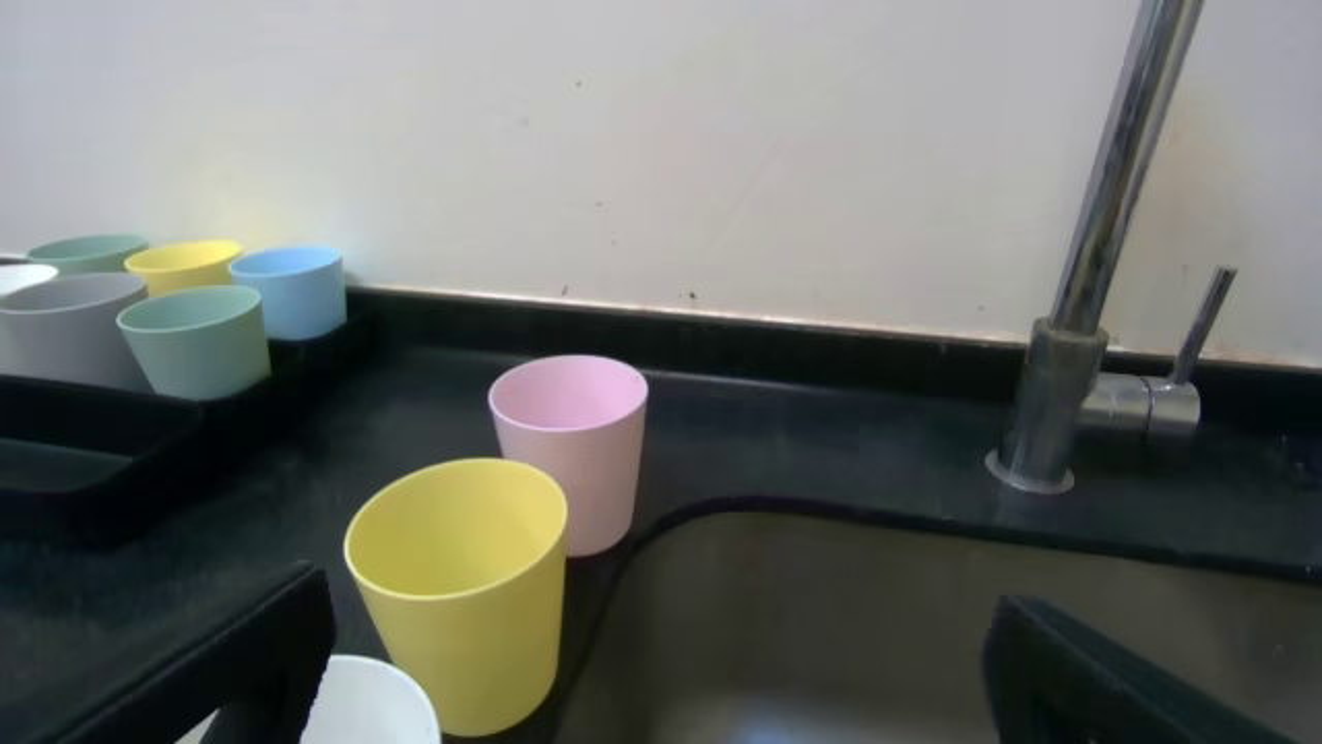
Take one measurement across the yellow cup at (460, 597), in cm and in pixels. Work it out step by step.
Actual size ≈ 6.7 cm
Opposite edges: (362, 597), (560, 597)
Size in the image = 560 - 362 = 198 px
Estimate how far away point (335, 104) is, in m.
0.497
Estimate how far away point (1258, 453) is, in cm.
42.4
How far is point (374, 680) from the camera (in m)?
0.217
